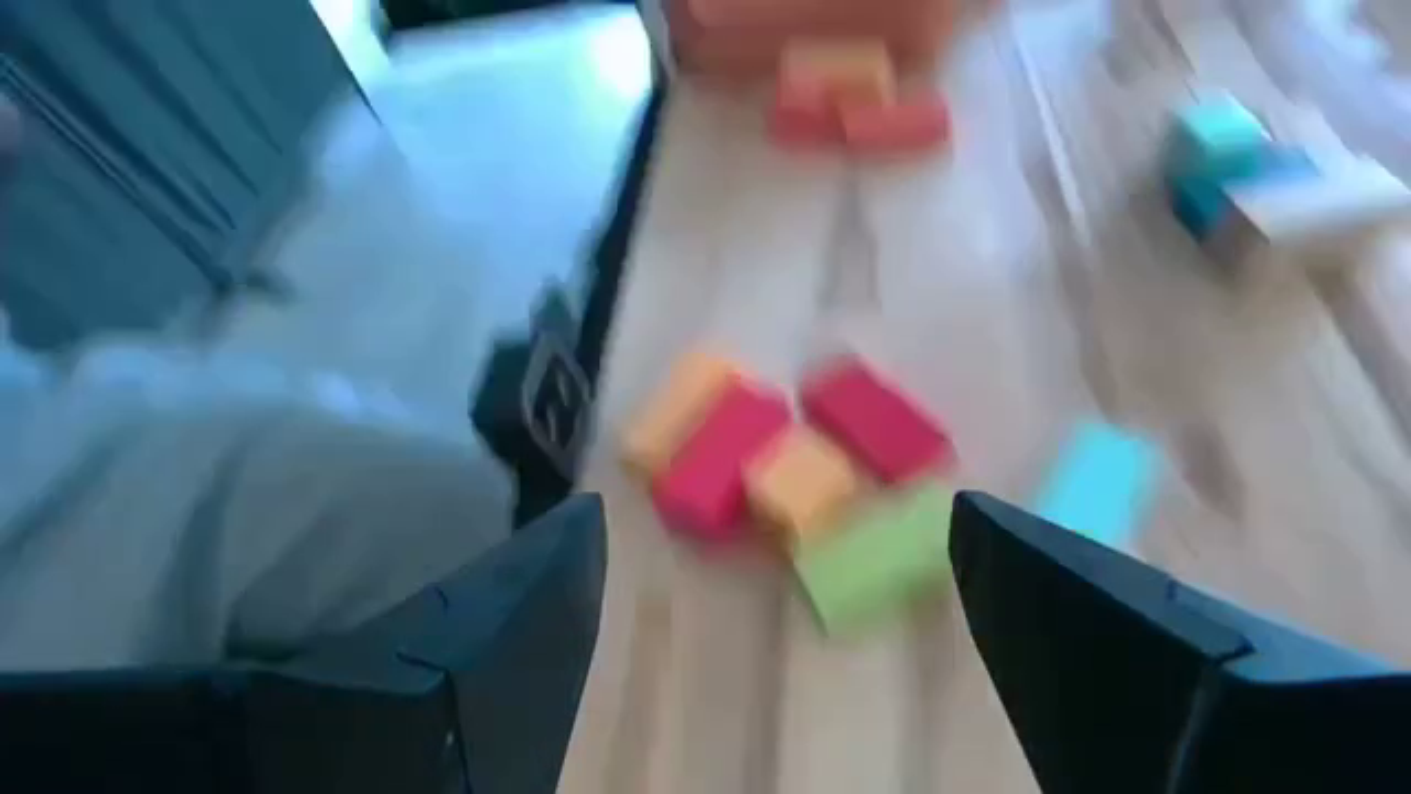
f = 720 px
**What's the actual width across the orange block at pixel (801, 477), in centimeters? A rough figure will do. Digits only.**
4

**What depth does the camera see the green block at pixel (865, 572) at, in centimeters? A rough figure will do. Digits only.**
25

